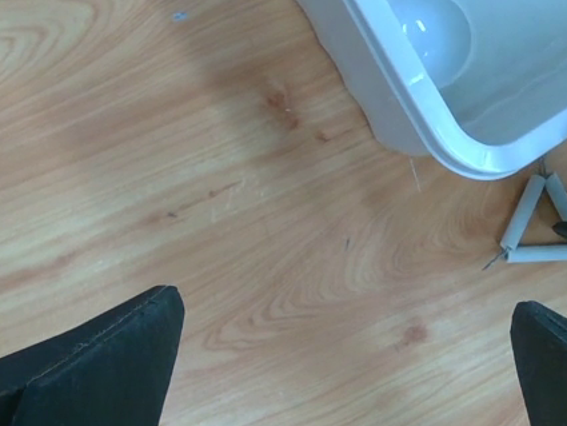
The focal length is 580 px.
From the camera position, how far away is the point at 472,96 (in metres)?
0.376

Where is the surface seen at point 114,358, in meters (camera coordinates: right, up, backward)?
(-0.032, -0.028, -0.112)

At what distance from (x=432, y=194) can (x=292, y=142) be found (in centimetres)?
9.8

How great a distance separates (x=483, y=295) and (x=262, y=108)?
191 millimetres

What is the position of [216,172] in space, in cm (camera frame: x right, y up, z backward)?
(-3.9, 2.4, -35.9)

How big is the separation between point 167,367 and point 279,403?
0.764ft

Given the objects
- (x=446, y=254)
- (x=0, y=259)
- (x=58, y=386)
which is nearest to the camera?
(x=58, y=386)

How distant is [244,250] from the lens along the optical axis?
0.360 meters

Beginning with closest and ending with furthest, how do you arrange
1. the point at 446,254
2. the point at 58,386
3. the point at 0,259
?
1. the point at 58,386
2. the point at 0,259
3. the point at 446,254

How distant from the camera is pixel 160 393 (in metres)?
0.139

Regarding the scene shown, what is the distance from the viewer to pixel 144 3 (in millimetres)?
356

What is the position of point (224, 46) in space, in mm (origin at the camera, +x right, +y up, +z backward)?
(-35, 101, -361)

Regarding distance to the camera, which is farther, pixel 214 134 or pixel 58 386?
pixel 214 134

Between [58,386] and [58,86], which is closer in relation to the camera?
[58,386]

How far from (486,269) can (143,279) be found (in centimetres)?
22.1

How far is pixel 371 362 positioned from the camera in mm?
367

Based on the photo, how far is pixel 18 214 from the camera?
34.6 cm

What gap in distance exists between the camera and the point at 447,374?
372mm

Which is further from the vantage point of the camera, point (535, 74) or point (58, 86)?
point (535, 74)

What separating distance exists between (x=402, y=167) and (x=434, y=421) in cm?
17.0

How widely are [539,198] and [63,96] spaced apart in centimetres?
31.0

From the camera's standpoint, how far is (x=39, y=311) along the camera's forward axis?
1.135ft

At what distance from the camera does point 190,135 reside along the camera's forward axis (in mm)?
357
